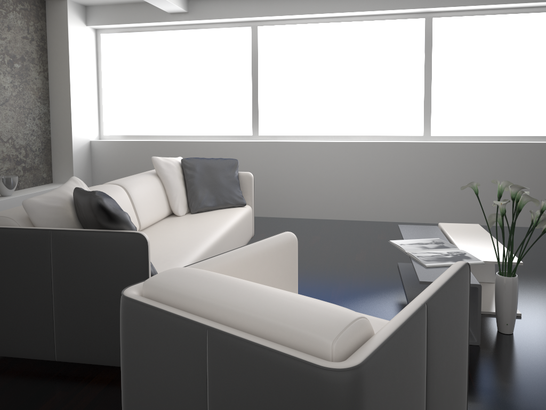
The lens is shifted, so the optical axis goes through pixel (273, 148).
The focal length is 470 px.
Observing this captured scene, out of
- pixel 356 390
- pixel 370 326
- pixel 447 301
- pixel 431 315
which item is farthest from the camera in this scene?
pixel 447 301

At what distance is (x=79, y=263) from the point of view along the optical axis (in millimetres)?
2078

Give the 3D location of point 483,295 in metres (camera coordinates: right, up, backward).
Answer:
(1.33, -0.93, -2.97)

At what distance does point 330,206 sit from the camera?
5.24 m

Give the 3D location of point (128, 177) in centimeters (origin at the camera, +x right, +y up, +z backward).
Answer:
(-108, -22, -352)

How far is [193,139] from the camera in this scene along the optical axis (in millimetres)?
5742

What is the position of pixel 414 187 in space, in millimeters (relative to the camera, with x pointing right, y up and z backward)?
(1519, -413, -5037)

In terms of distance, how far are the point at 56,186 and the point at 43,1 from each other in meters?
2.11

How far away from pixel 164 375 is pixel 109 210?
974 mm

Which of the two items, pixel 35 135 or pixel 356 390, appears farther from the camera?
pixel 35 135

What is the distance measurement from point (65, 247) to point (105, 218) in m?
0.24

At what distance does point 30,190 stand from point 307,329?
4.80 meters

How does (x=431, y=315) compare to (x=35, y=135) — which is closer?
(x=431, y=315)

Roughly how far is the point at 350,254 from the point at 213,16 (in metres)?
3.10

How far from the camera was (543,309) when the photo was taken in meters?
2.79

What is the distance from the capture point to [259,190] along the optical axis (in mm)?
5399

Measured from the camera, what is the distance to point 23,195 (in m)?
4.71

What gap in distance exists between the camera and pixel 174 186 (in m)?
3.77

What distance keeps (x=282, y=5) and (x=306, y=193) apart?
2112mm

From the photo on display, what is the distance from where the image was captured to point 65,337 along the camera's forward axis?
211cm

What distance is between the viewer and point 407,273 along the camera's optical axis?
3.40m

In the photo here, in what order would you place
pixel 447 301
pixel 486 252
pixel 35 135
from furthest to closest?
pixel 35 135 > pixel 486 252 > pixel 447 301

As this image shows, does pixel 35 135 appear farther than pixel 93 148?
No
